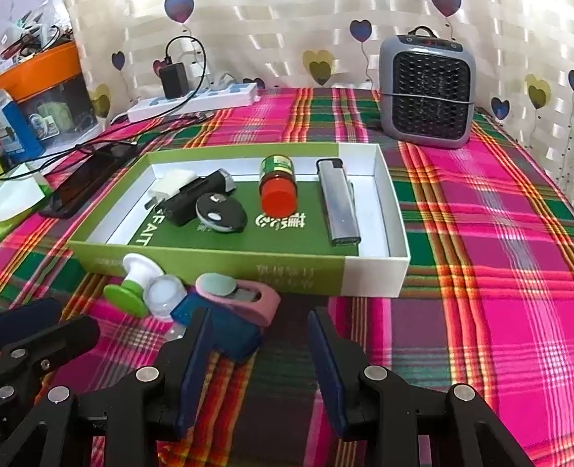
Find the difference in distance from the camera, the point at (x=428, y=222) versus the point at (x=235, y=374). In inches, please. 3.2 inches
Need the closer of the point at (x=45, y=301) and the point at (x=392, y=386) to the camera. the point at (x=392, y=386)
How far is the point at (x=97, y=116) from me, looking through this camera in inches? 20.3 inches
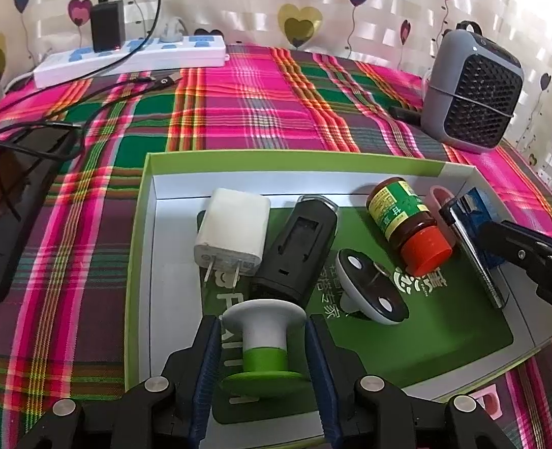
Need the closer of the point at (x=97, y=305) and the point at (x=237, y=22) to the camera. the point at (x=97, y=305)
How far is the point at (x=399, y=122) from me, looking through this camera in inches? 12.0 inches
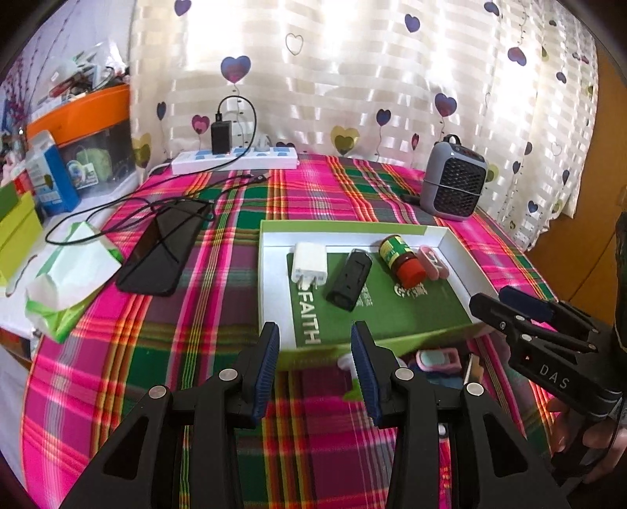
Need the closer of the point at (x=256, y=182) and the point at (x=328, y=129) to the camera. the point at (x=256, y=182)
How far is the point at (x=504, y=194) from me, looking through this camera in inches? 23.5 inches
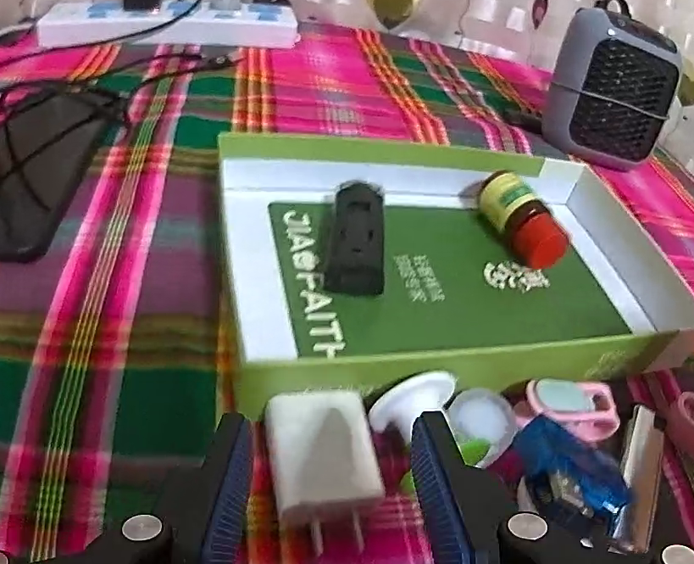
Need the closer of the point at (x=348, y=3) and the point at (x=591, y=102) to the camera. the point at (x=591, y=102)
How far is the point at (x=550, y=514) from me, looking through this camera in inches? 5.9 inches
